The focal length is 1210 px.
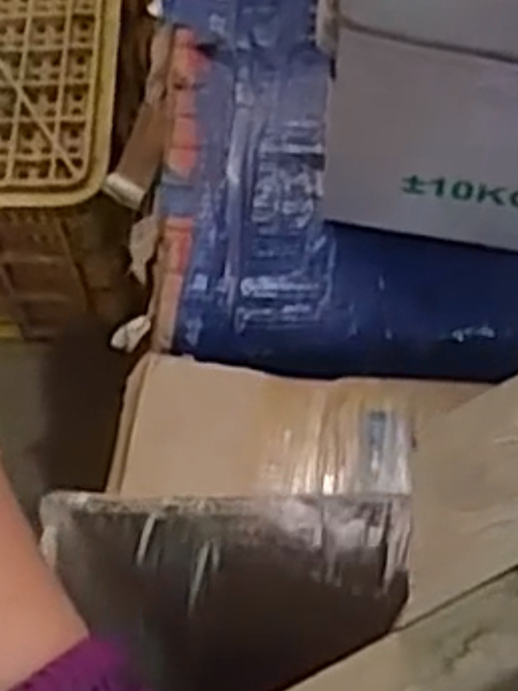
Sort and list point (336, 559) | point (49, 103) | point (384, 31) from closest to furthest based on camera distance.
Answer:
point (336, 559) → point (384, 31) → point (49, 103)

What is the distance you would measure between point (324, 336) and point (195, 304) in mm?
103

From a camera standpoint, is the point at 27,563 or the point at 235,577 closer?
the point at 27,563

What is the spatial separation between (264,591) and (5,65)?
87.3 centimetres

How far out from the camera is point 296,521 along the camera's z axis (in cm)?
44.6

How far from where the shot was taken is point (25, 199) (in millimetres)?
1118

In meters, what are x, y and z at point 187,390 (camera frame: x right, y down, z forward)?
(-0.049, 0.031, 0.849)

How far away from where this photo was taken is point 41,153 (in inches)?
44.41

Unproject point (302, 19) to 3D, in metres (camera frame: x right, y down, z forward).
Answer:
(0.037, -0.282, 1.022)

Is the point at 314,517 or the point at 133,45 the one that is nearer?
the point at 314,517

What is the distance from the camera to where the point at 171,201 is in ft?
3.090

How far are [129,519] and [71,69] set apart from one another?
808 millimetres

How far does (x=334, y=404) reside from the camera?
0.843 metres

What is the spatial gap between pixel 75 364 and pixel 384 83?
645 mm

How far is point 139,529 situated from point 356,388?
407 millimetres

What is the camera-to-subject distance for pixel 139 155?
1.076 metres

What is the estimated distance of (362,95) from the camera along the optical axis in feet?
2.516

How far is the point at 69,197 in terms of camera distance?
43.33 inches

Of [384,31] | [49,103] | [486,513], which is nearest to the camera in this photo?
[486,513]

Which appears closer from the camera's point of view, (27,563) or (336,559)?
(27,563)

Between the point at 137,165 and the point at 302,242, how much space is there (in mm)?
218

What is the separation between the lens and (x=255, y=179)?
951 millimetres

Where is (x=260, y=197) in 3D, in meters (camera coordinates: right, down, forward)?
(0.001, -0.117, 0.946)
